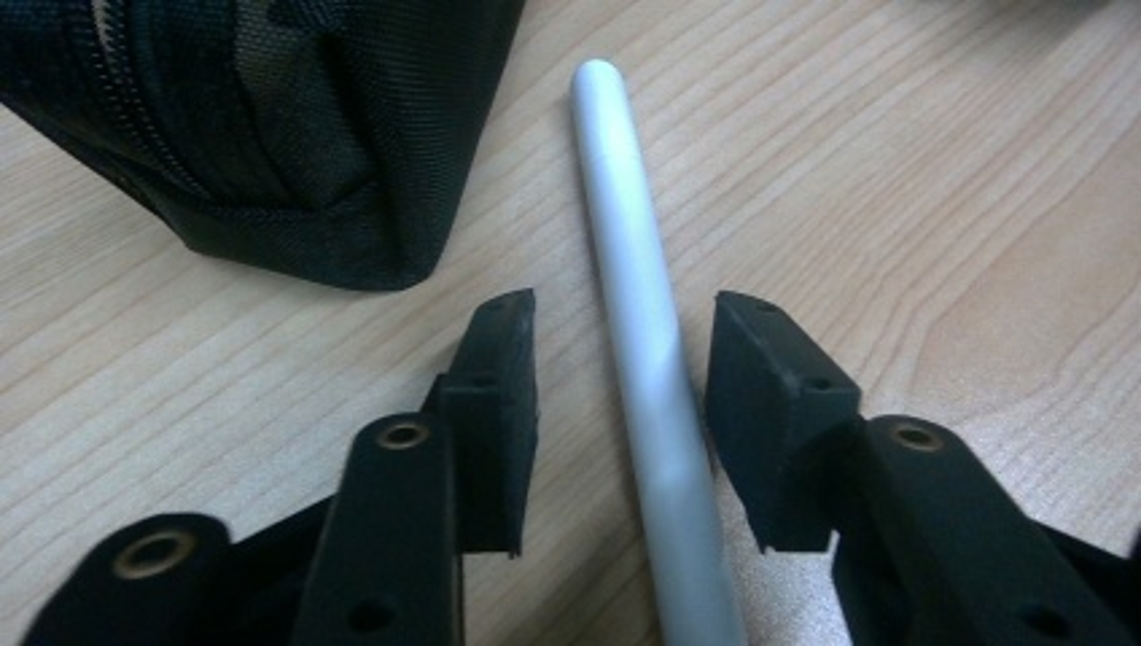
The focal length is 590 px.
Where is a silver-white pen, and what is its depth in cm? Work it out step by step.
Position in the image: (644, 351)
Edge pixels: (616, 363), (681, 349)
Size in pixels = sqrt((681 - 616)**2 + (363 - 349)**2) = 66 px
Real size ~ 1.1 cm
Depth = focal length * real size / size in pixels = 590 * 1.1 / 66 = 9.8 cm
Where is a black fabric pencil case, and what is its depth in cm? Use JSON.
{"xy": [270, 122], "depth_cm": 7.5}
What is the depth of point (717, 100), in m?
0.142
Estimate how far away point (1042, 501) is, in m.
0.103
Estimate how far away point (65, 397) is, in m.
0.110
